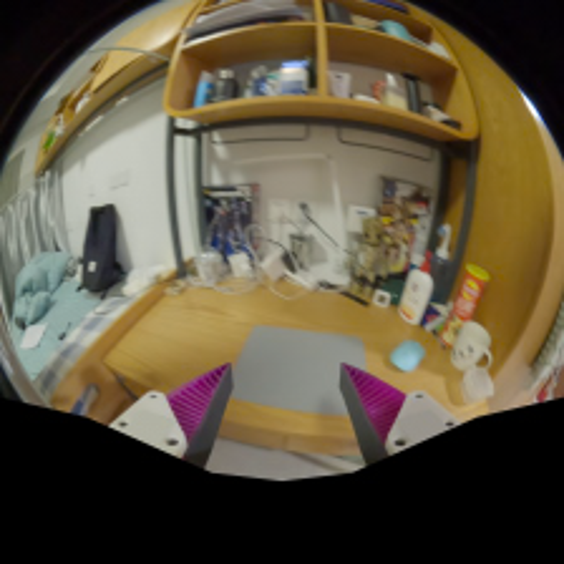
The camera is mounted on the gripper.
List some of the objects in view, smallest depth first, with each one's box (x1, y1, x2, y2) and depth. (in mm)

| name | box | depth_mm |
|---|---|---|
| light blue soap | [390, 340, 426, 373] | 396 |
| gray mat | [232, 327, 365, 415] | 417 |
| white power adapter | [259, 249, 287, 282] | 699 |
| white power adapter | [229, 252, 252, 277] | 737 |
| black backpack | [81, 204, 123, 292] | 858 |

